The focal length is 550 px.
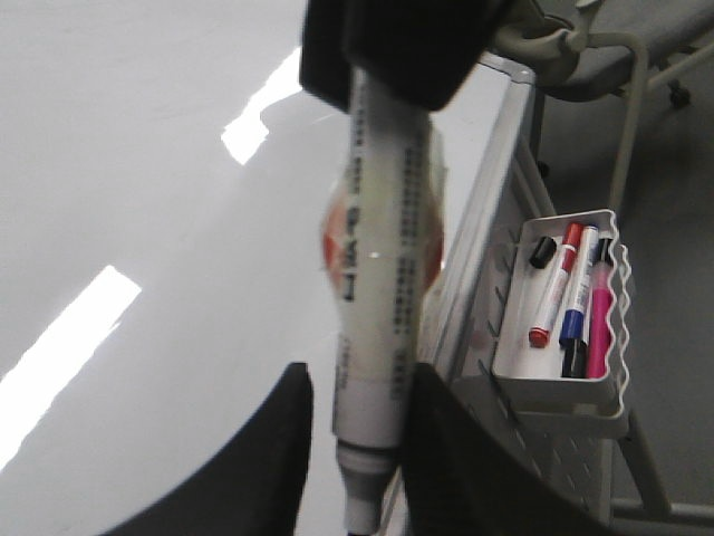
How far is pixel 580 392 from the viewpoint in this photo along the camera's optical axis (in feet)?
1.338

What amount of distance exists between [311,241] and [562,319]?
0.278 metres

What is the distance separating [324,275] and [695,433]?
1140 mm

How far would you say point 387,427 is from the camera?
0.109m

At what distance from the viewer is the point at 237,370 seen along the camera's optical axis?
24.1 centimetres

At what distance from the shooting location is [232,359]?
0.802 feet

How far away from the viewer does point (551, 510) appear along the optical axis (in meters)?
0.068

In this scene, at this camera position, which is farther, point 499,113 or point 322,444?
point 499,113

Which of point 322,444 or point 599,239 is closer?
point 322,444

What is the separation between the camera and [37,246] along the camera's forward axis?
0.843 feet

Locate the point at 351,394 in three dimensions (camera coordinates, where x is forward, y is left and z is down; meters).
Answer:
(0.109, 0.001, 0.029)

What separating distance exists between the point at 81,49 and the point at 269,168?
15.0 centimetres

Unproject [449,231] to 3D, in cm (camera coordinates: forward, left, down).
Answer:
(33.8, -5.6, -0.9)

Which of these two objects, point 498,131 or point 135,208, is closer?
point 135,208

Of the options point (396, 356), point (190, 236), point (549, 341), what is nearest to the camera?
point (396, 356)

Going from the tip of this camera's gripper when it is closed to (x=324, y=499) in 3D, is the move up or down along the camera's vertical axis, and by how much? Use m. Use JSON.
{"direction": "down", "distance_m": 0.066}

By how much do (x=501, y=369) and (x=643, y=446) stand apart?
495 millimetres

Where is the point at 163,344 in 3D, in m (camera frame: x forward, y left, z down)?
(0.242, 0.085, 0.043)

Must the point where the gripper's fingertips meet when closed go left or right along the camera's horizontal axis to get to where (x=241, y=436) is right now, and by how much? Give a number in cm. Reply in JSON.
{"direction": "left", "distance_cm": 1.8}

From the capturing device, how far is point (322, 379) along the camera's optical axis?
0.249 meters

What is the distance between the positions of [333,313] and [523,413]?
0.834 ft

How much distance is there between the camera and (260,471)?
83 millimetres

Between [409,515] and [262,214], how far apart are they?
0.696ft

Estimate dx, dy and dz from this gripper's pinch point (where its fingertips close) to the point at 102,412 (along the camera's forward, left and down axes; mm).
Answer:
(102, 100, 32)

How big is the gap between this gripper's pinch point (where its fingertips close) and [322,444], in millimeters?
126

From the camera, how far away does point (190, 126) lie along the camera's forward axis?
0.336 metres

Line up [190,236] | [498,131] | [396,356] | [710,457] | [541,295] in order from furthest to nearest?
[710,457]
[541,295]
[498,131]
[190,236]
[396,356]
